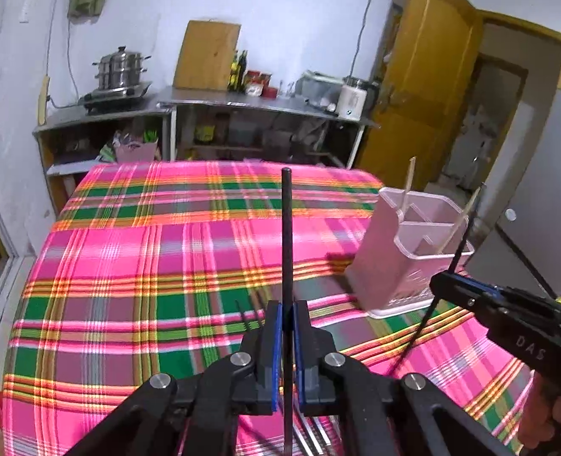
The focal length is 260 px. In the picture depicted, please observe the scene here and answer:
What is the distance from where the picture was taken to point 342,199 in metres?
0.553

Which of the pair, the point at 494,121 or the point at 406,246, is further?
the point at 494,121

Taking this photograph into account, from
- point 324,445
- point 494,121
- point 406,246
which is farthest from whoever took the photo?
point 494,121

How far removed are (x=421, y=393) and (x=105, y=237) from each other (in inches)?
16.38

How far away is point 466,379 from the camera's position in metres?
0.243

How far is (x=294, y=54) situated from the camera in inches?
54.56

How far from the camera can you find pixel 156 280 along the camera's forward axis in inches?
11.67

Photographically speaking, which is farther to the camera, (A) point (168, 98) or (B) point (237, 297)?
(A) point (168, 98)

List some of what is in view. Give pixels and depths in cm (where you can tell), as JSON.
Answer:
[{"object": "plaid-covered counter", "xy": [123, 262], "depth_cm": 30.4}, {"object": "black chopstick", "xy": [287, 241]}]

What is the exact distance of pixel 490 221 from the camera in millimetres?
2278

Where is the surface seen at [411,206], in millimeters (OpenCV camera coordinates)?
(185, -33, 334)

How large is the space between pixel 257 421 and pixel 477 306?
0.686ft

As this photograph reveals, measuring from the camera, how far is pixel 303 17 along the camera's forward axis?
48.53 inches

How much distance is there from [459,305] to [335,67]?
1.801m

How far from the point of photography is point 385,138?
1.533m

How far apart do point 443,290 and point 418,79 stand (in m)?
1.709

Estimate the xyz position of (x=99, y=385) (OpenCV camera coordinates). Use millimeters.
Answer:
(-182, 152, 175)

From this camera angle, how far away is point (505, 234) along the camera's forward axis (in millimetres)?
867
